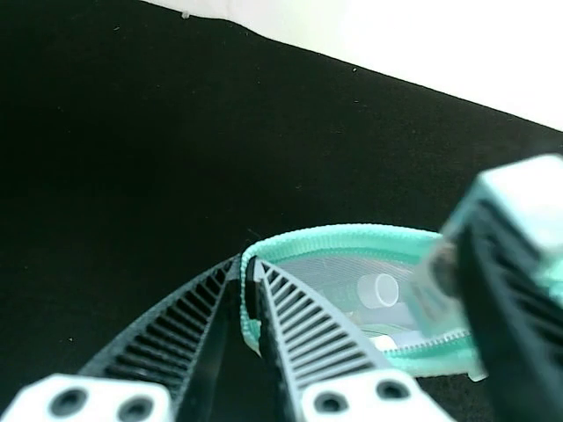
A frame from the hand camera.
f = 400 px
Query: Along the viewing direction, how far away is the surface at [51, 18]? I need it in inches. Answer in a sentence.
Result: Along the camera's viewing axis, the surface at [51, 18] is 11.7 inches out.
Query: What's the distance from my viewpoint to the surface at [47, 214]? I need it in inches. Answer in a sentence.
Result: The z-distance from the camera to the surface at [47, 214] is 10.6 inches.
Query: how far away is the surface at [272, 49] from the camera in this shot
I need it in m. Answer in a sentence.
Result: Seen from the camera, the surface at [272, 49] lies at a depth of 0.306 metres.
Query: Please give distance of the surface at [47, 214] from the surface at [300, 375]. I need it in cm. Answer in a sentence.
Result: The actual distance between the surface at [47, 214] and the surface at [300, 375] is close to 24.6 centimetres.
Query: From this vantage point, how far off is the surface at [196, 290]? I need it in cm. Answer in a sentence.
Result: The range from the camera to the surface at [196, 290] is 12.0 centimetres.
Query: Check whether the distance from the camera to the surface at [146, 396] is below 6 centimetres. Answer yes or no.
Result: no
